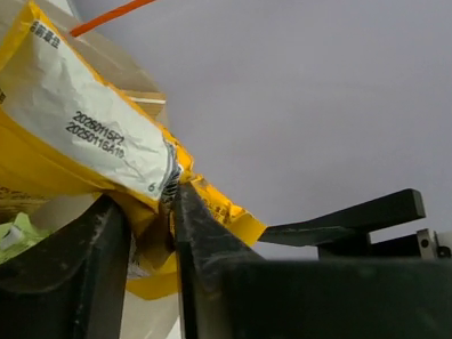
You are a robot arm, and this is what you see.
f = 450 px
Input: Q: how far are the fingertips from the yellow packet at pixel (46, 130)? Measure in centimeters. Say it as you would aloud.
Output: Five centimetres.
